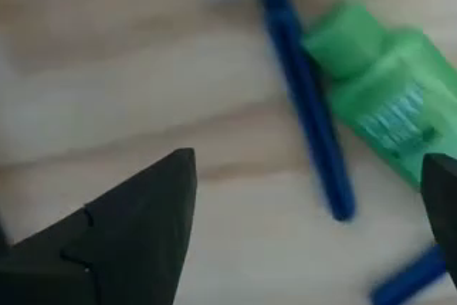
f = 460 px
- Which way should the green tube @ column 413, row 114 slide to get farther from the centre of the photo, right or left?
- Right.
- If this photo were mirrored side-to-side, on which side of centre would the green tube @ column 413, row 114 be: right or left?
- Left.
